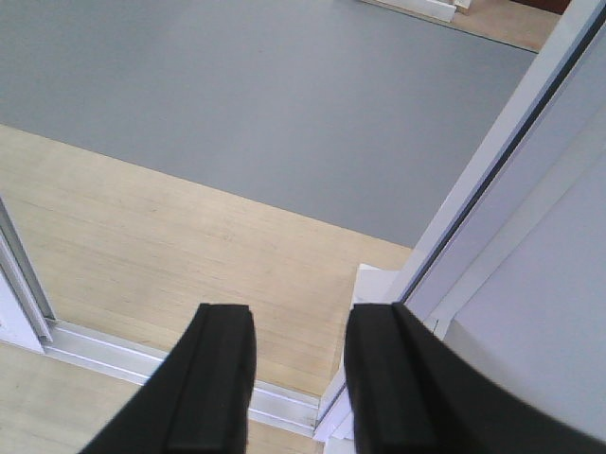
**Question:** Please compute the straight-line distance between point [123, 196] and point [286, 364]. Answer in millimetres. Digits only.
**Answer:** 653

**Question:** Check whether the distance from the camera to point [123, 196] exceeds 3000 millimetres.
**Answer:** nope

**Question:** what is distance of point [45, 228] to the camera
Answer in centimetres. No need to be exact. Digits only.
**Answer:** 122

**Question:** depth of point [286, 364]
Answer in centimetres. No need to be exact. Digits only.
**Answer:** 111

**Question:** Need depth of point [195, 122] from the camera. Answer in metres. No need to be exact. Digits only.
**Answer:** 1.61

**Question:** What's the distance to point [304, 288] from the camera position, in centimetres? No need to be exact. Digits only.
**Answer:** 125

